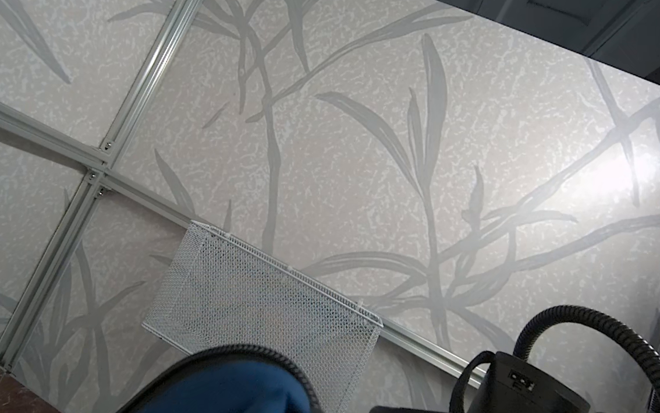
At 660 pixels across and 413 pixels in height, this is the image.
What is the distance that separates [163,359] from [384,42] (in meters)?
0.71

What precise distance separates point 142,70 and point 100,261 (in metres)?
0.37

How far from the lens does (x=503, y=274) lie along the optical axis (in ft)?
2.31

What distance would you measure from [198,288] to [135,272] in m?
0.15

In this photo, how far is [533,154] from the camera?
734 mm

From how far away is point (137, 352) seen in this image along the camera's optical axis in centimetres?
71.0

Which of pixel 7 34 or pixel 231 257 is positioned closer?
pixel 7 34

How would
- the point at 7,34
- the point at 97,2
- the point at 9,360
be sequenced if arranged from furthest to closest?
the point at 9,360 → the point at 97,2 → the point at 7,34

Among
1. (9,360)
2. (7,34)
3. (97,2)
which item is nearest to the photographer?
(7,34)

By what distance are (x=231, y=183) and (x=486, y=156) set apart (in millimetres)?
477

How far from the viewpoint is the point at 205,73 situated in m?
0.79

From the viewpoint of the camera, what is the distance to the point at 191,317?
0.66m

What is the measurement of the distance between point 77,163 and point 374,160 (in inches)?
22.14

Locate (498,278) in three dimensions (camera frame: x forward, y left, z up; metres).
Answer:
(0.705, -0.288, -0.116)

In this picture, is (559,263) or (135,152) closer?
(559,263)

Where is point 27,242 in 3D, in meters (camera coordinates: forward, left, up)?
(0.672, 0.553, -0.061)

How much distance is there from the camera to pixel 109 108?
28.84 inches

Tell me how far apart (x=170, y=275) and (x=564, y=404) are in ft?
1.84

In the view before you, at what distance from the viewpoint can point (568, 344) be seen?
2.238 ft

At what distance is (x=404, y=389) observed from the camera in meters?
0.68

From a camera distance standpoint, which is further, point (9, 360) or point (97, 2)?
point (9, 360)

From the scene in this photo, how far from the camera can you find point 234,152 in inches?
30.07

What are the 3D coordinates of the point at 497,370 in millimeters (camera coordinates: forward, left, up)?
(256, -104, -96)
